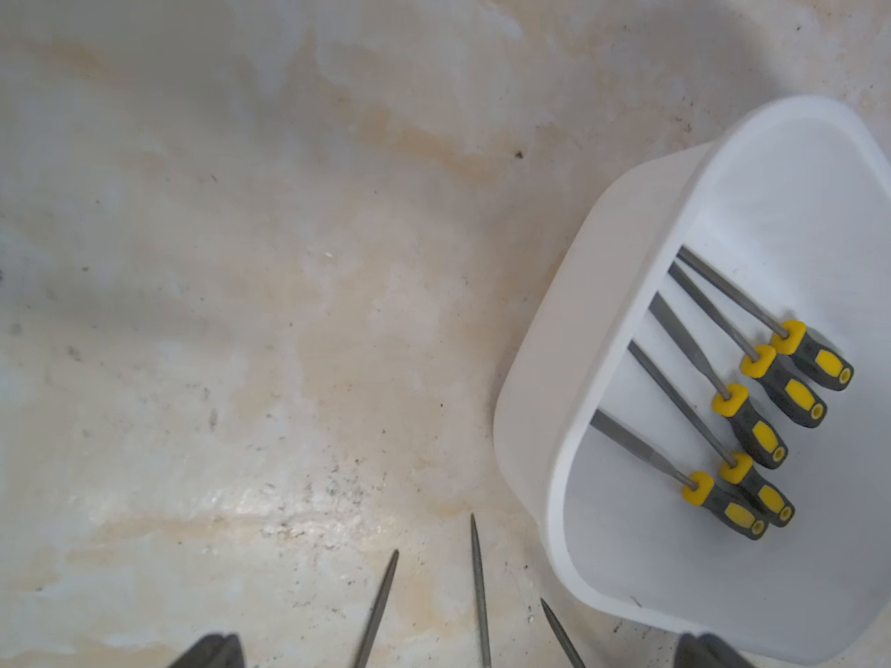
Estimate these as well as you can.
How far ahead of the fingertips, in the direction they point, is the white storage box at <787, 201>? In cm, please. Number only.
12.7
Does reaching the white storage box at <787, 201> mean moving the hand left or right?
right
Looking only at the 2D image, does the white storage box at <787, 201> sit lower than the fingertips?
no
